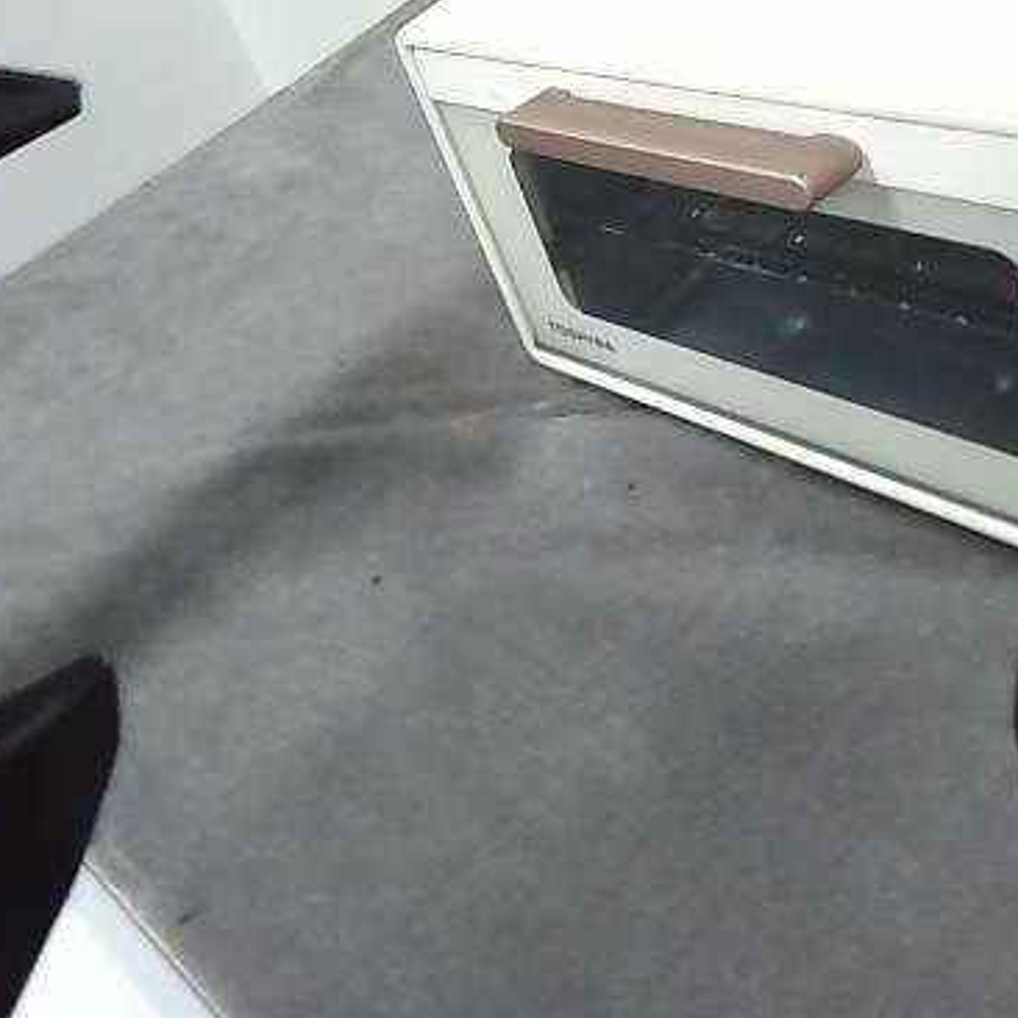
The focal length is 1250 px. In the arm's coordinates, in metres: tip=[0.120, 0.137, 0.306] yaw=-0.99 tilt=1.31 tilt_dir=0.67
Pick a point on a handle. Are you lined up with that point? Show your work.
Handle: pixel (777, 171)
Where the gripper would land, going straight down: below the image
Offset right in the image ~ 0.037 m
Offset up in the image ~ 0.258 m
Image right, in the arm's axes = (cos(yaw), sin(yaw)) = (cos(-0.99), sin(-0.99)) = (0.549, -0.836)
Image up, in the arm's axes = (-sin(yaw), cos(yaw)) = (0.836, 0.549)
Move = offset right * image right + offset up * image up = 0.037 * (0.549, -0.836) + 0.258 * (0.836, 0.549) = (0.236, 0.111) m
New position = tip + move = (0.120, 0.137) + (0.236, 0.111) = (0.356, 0.248) m
Length of the move = sqrt(0.236**2 + 0.111**2) = 0.261 m
Lined up (within 0.02 m)? 0.261 >= 0.02, so no
